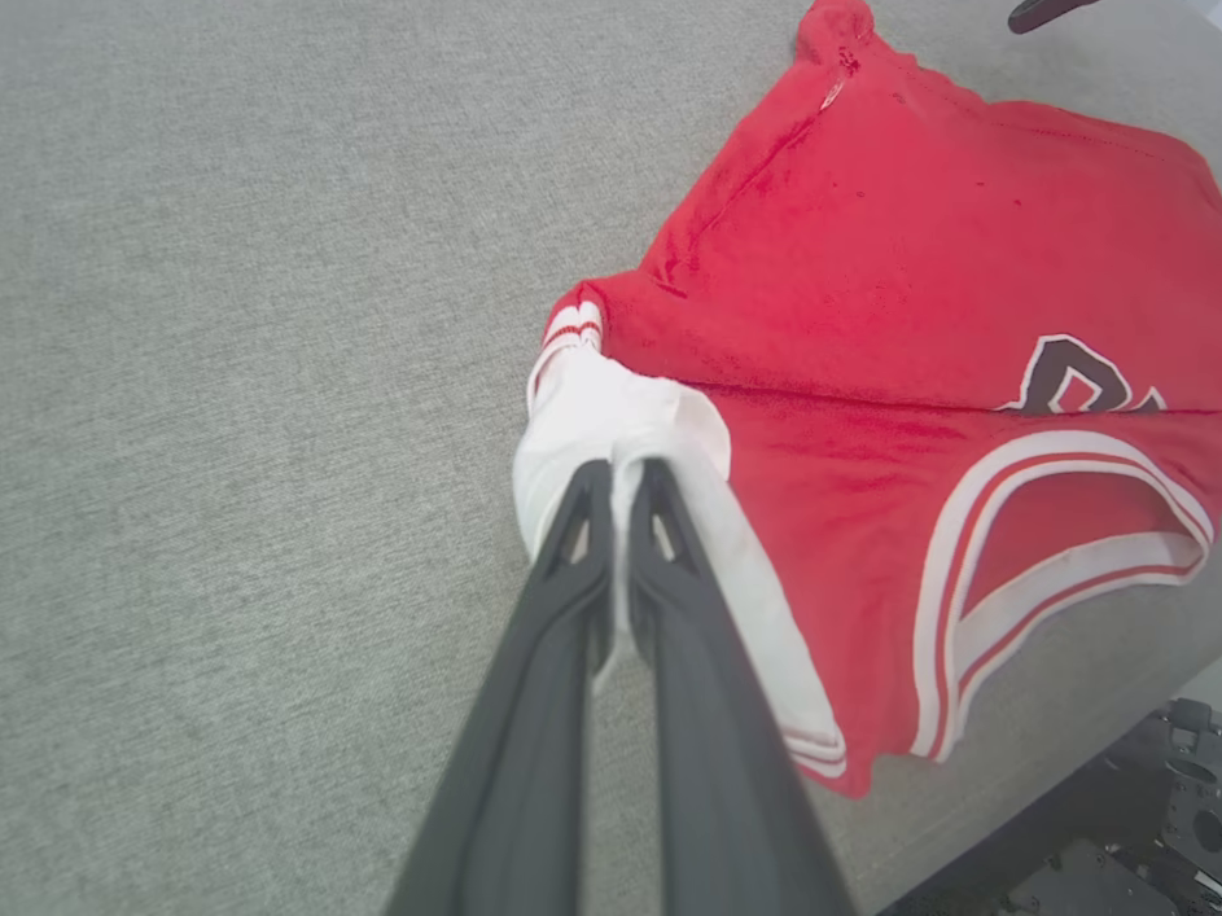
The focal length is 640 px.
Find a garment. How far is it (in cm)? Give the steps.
Pixel: (972, 311)
Opposite edges: (755, 109), (1127, 585)
Size in the image = √((1127 - 755)² + (585 - 109)²) = 604 px
True size ≈ 25.1 cm
Depth = focal length · true size / size in the image = 640 · 25.1 / 604 = 26.6 cm
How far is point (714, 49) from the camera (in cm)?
31.9
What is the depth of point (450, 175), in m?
0.251
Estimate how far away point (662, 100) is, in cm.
29.2
